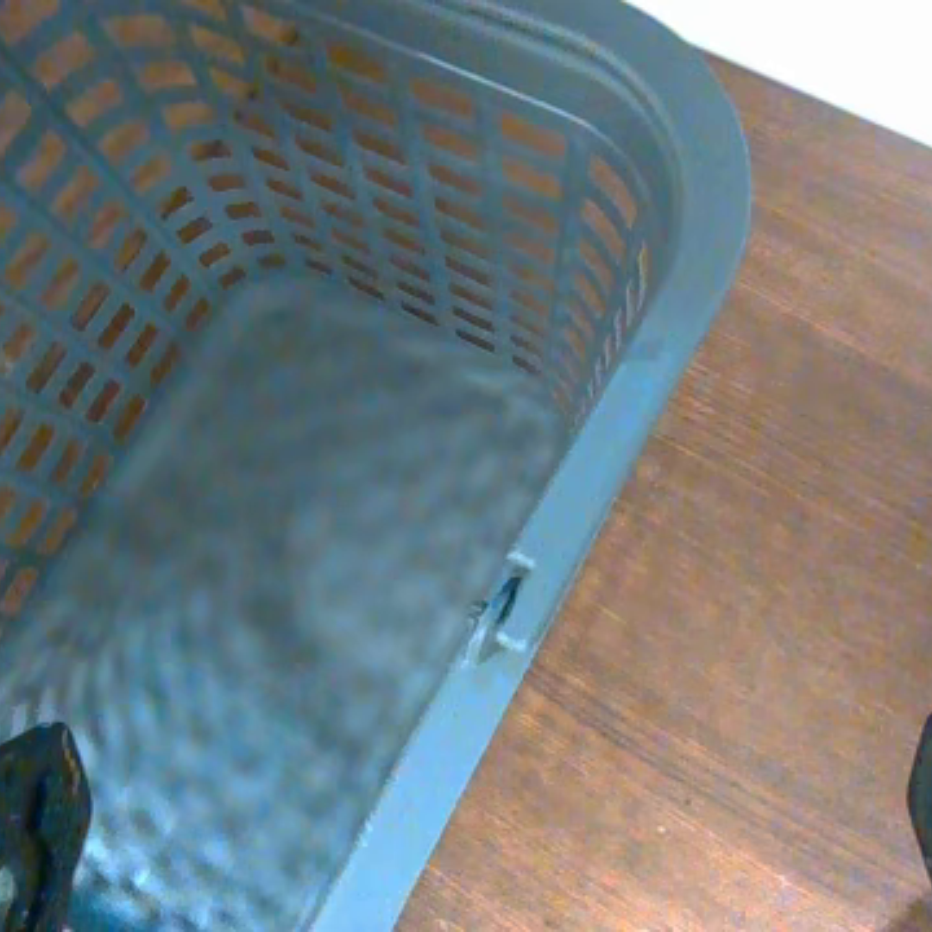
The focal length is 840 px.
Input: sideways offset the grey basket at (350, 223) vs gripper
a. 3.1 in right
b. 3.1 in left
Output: b. 3.1 in left
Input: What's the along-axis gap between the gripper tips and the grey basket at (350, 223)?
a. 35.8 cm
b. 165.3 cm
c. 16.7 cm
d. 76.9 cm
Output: a. 35.8 cm
